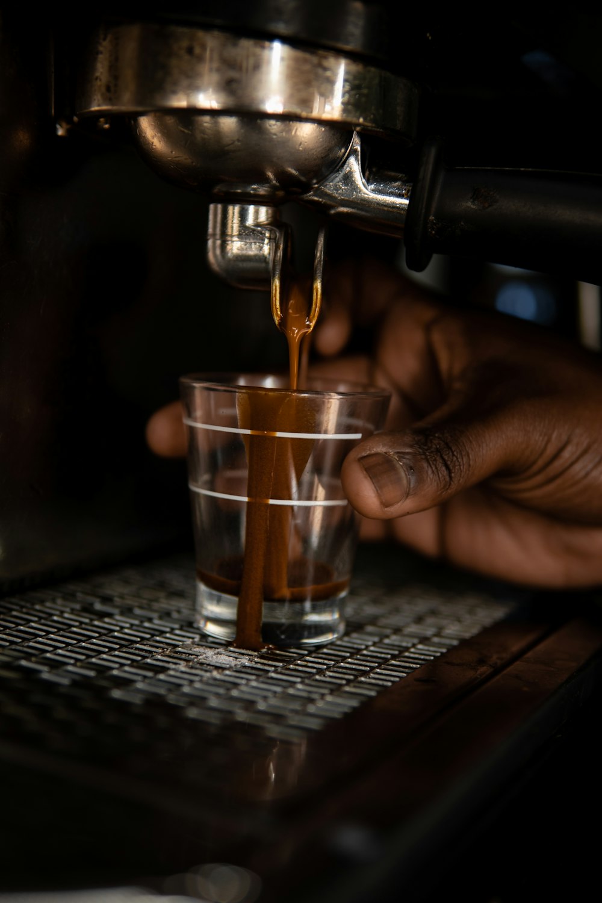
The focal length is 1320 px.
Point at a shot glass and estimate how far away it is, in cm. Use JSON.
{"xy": [274, 504], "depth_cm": 29.3}
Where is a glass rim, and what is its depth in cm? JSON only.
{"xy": [303, 393], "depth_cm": 28.8}
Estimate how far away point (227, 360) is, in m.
0.384
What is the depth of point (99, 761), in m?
0.233
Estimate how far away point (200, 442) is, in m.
0.309
